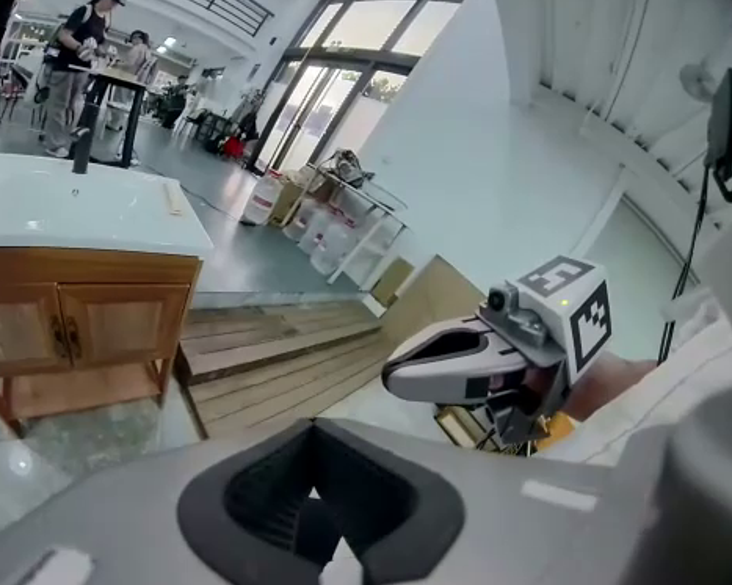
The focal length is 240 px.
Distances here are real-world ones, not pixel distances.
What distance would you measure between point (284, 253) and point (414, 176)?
1517 mm

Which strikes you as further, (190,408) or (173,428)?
(190,408)

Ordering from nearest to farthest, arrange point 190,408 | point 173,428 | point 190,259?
point 190,259
point 173,428
point 190,408

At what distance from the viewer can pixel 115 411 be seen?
50.8cm

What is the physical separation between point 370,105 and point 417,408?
145.55 inches

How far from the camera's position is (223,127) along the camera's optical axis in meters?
3.73

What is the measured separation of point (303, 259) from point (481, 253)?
159.5 centimetres

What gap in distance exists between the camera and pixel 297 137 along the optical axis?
3.48 metres

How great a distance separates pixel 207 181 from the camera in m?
2.17

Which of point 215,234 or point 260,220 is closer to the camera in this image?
point 215,234

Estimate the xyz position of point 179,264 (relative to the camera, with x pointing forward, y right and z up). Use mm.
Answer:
(387, -374, 64)

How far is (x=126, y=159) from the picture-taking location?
1.02 metres

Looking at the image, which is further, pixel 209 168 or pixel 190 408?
pixel 209 168

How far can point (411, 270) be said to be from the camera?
2.32m

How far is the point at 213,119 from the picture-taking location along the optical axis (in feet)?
12.15

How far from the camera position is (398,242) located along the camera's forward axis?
2.38m

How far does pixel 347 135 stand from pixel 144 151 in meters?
2.63

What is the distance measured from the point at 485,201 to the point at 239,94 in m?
4.90

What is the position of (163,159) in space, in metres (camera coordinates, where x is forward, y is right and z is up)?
(1.920, -2.235, 1.622)

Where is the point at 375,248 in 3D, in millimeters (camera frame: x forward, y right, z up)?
(2069, 86, 381)

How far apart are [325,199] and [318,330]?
5.394 ft

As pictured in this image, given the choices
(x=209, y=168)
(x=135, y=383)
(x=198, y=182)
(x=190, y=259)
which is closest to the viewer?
(x=190, y=259)

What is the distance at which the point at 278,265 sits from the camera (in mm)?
1639
